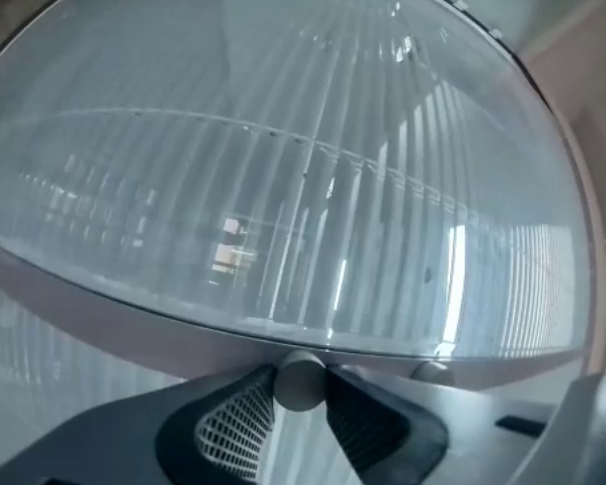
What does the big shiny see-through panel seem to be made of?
Clear glass or plastic

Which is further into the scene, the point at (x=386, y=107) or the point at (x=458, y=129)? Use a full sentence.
Comparing how far the point at (x=386, y=107) and the point at (x=458, y=129) are from the camera, the farther is the point at (x=458, y=129).

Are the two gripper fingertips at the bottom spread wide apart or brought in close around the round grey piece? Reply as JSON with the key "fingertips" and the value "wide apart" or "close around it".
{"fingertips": "close around it"}

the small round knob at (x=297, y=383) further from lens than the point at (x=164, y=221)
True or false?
False

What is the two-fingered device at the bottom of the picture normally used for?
It is used for gripping and holding objects.

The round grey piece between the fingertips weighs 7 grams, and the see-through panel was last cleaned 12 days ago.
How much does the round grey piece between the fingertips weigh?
7 grams

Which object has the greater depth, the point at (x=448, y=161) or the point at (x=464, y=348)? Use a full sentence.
Comparing how far the point at (x=448, y=161) and the point at (x=464, y=348) are from the camera, the farther is the point at (x=448, y=161).

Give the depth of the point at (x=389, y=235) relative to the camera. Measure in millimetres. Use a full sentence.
The camera's distance to the point at (x=389, y=235) comes out to 158 millimeters.

